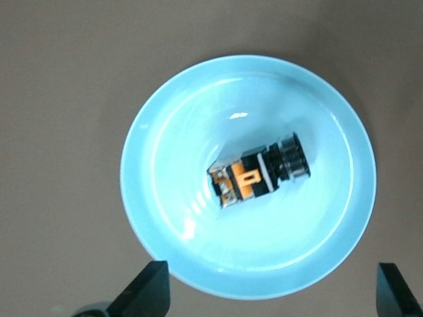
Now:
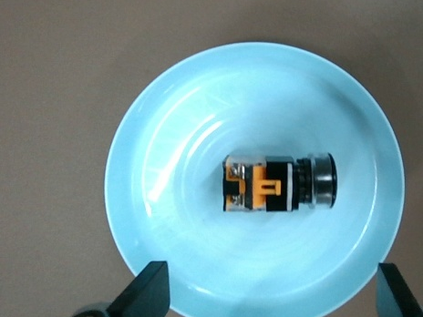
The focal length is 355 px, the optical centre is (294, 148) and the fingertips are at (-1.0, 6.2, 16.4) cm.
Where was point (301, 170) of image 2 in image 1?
[273, 155]
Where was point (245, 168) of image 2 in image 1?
[226, 169]
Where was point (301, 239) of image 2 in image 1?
[297, 211]
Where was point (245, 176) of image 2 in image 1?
[228, 175]
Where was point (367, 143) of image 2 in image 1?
[327, 111]
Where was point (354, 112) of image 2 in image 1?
[309, 91]
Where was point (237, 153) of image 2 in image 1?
[222, 155]
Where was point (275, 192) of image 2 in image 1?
[256, 180]
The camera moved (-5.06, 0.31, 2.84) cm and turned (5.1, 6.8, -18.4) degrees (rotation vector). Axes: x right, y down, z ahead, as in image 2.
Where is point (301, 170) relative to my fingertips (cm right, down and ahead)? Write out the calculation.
Match in image 1: (273, 155)
Lens distortion: small
Corrected for the turn = (273, 155) rotated by (-5.1, -6.8, 18.4) degrees = (224, 173)
Disparity in x = 224 - 301 = -77 px
Pixels from centre = 224 - 294 = -70 px
Depth = (focal length * move right - pixels from centre * move ahead) / disparity = (355 * (-5.06) - (-70) * 2.84) / (-77) = (-1796.3 - (-198.8)) / (-77) = -1597.5 / (-77) = 20.7 cm
Right of the camera = (x - centre x) * depth / focal length = (301 - 294) * 20.7 / 355 = 0.4 cm
Down from the camera = (y - centre y) * depth / focal length = (170 - 148) * 20.7 / 355 = 1.3 cm
Offset = (right, down, depth) - fingertips = (0.4, 1.3, 20.7) - (-1.0, 6.2, 16.4) = (1.4, -4.9, 4.3) cm
Would the fingertips close on that exact spot? no
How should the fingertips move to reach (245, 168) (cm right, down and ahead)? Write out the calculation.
Match in image 1: (226, 169)
Lens distortion: small
Corrected for the turn = (226, 169) rotated by (-5.1, -6.8, 18.4) degrees = (173, 171)
Disparity in x = 173 - 245 = -72 px
Pixels from centre = 173 - 294 = -121 px
Depth = (focal length * move right - pixels from centre * move ahead) / disparity = (355 * (-5.06) - (-121) * 2.84) / (-72) = (-1796.3 - (-343.64)) / (-72) = -1452.66 / (-72) = 20.2 cm
Right of the camera = (x - centre x) * depth / focal length = (245 - 294) * 20.2 / 355 = -2.8 cm
Down from the camera = (y - centre y) * depth / focal length = (168 - 148) * 20.2 / 355 = 1.1 cm
Offset = (right, down, depth) - fingertips = (-2.8, 1.1, 20.2) - (-1.0, 6.2, 16.4) = (-1.8, -5.1, 3.8) cm
Would the fingertips close on that exact spot? no
